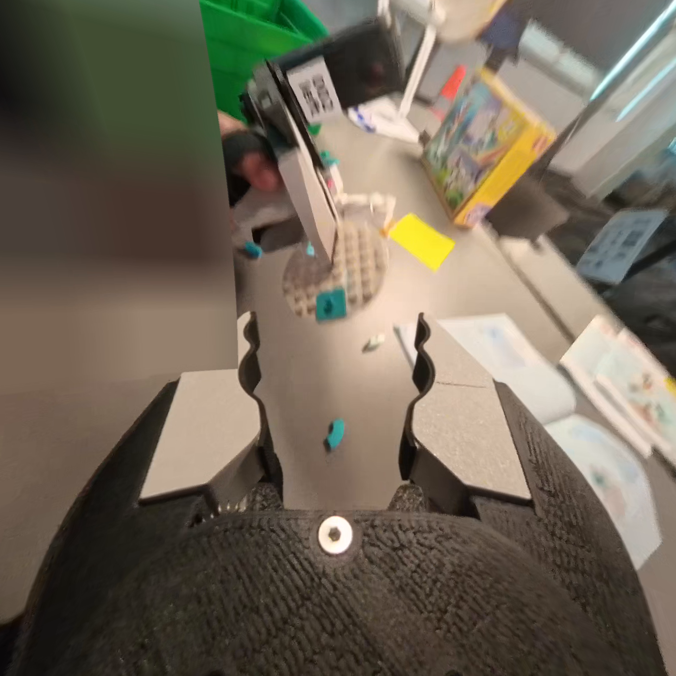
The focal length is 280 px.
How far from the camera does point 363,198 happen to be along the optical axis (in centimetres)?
30.6

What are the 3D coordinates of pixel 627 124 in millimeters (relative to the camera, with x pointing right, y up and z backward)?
(3747, 2768, -3670)

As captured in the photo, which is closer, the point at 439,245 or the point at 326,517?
the point at 326,517

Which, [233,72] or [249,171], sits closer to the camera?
[249,171]

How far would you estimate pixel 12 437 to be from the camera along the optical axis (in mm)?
137

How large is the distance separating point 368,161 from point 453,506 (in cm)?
49.8

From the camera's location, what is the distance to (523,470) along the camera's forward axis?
64 millimetres

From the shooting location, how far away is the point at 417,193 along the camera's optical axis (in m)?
0.452

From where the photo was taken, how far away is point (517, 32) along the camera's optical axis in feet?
4.139

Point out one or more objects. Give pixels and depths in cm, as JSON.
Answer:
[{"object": "set box", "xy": [486, 146], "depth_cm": 38.9}, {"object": "yellow paper", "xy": [420, 241], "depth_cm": 37.5}, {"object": "plate", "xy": [362, 263], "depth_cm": 14.9}, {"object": "teal square brick", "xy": [331, 305], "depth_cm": 15.0}]

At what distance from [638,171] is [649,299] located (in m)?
2.878

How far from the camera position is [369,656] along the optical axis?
0.038 metres

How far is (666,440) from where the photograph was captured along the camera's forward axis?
326 mm

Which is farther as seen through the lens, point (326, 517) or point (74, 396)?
point (74, 396)

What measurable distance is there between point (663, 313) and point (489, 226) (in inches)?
133.38

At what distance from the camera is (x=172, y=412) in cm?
7.9

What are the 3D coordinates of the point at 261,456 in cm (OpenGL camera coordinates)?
(-1.9, -2.9, -7.0)

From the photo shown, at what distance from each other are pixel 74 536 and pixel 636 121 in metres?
5.913
